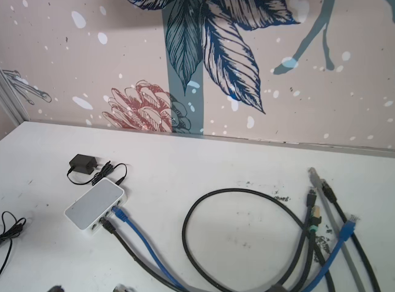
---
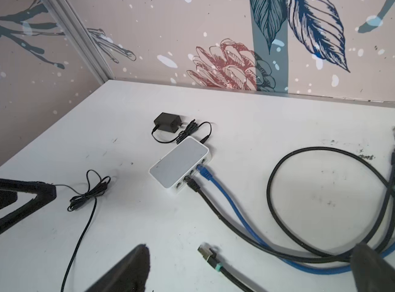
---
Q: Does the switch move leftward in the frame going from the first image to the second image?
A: No.
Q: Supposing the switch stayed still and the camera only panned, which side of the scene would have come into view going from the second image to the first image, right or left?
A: Right.
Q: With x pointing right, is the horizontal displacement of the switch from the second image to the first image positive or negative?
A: Negative.
